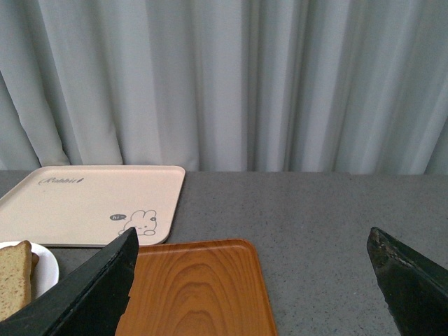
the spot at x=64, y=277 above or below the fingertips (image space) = below
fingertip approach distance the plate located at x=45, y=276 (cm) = 20
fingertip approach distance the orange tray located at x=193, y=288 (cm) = 19
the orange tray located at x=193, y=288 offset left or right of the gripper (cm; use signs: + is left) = 5
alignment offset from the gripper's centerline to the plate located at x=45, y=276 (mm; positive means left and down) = 270, 266
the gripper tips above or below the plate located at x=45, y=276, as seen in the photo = above
